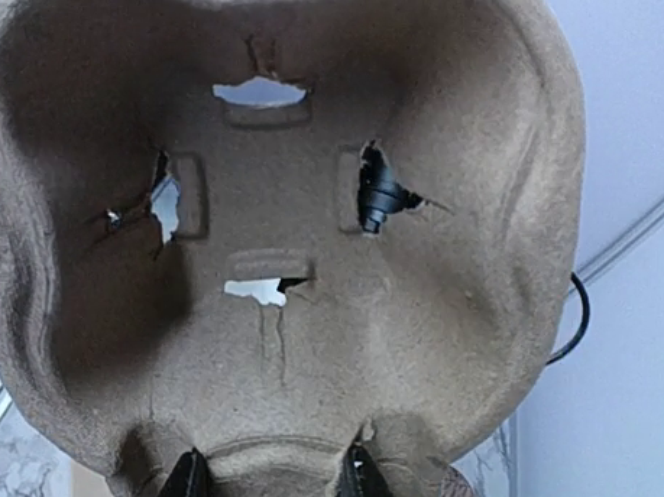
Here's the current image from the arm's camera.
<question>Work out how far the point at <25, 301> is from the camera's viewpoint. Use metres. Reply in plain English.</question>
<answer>Depth: 0.071 meters.</answer>
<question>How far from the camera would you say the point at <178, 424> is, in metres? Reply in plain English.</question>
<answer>The point at <178, 424> sits about 0.090 meters away.</answer>
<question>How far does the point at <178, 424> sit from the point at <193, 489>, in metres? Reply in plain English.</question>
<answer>Approximately 0.015 meters.</answer>
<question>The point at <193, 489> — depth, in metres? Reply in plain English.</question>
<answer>0.079 meters.</answer>
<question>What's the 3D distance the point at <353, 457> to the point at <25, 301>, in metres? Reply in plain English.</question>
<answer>Just about 0.065 meters.</answer>
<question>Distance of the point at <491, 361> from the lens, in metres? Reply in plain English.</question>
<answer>I'd say 0.088 meters.</answer>
